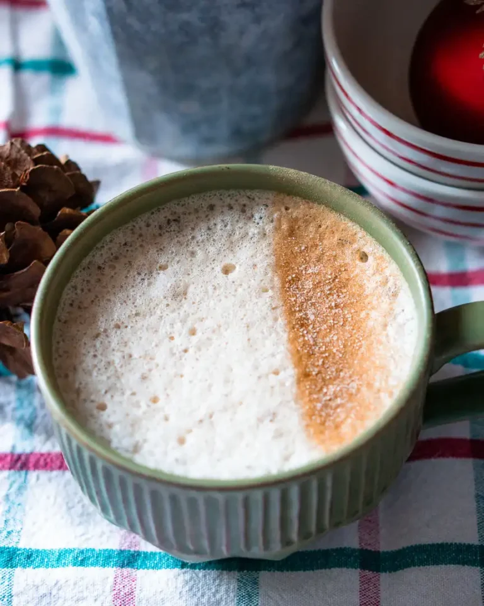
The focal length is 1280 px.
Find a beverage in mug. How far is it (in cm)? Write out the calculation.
Location: (233, 334)
Edges: (57, 354), (414, 316)
Size in pixels = √((414 − 57)² + (354 − 316)²) = 359 px
Real size ≈ 9.3 cm
Distance = focal length × real size / size in pixels = 1280 × 9.3 / 359 = 33.2 cm
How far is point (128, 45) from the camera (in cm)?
38.7
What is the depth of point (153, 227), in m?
0.353
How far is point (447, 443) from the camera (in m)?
0.373
